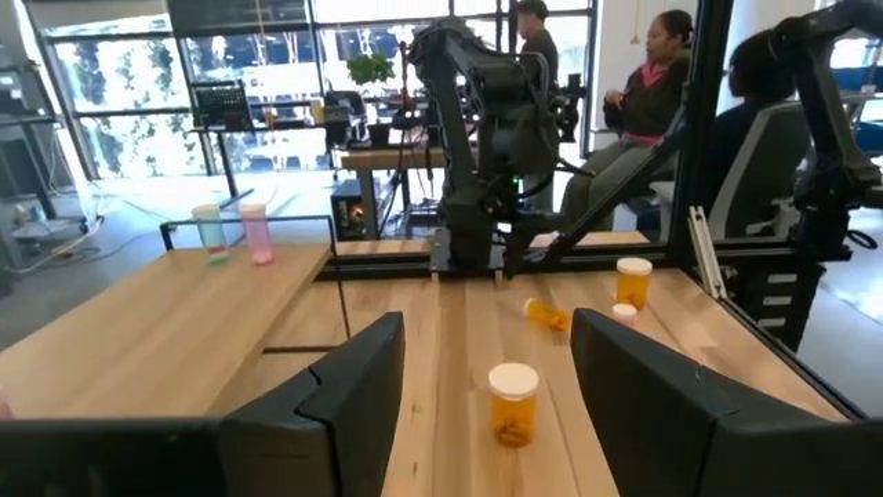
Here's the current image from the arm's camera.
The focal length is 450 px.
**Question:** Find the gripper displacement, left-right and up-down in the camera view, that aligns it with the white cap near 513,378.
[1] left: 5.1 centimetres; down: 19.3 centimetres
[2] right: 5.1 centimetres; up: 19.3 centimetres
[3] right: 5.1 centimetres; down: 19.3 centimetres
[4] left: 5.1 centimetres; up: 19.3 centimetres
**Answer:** 3

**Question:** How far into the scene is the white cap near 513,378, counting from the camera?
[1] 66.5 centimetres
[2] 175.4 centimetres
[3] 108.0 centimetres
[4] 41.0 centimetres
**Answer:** 4

